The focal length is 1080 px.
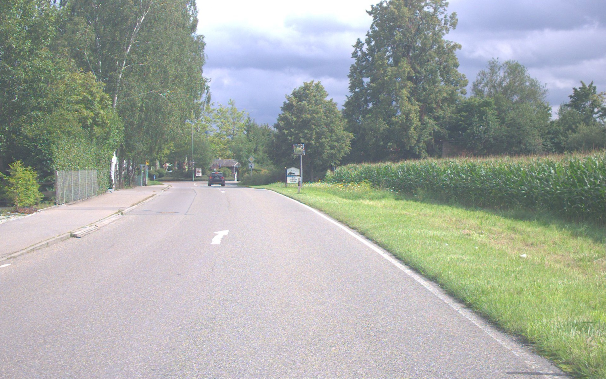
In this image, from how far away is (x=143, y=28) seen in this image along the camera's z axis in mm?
66704

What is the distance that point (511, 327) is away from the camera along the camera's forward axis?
10.3 m

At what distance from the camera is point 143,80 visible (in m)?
65.6

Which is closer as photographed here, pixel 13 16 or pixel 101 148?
pixel 13 16

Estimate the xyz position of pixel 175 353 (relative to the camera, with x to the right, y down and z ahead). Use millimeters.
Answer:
(-1056, 1403, 9106)

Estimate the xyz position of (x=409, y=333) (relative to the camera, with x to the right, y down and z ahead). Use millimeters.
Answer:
(1029, 1393, 10226)

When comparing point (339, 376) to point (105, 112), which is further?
point (105, 112)

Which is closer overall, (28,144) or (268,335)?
(268,335)

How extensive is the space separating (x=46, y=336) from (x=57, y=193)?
29.3 m

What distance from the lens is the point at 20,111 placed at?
41260 mm

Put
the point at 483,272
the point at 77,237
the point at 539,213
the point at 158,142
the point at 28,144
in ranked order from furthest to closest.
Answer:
the point at 158,142, the point at 28,144, the point at 539,213, the point at 77,237, the point at 483,272

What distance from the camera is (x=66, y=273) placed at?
53.3 feet

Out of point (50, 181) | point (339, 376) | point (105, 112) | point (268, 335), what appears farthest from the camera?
point (105, 112)

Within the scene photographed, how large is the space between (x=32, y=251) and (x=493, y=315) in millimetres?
10943

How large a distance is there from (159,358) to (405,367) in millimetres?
2014

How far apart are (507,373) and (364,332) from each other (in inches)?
88.0

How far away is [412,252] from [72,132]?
2433 centimetres

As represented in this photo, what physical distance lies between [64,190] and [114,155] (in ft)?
47.5

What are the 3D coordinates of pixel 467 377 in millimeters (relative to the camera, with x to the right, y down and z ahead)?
(1248, 1429, 8102)

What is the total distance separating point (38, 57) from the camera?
40244 mm

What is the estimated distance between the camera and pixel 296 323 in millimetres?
10902

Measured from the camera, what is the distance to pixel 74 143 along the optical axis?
4044 cm

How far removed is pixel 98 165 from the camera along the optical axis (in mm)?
48732
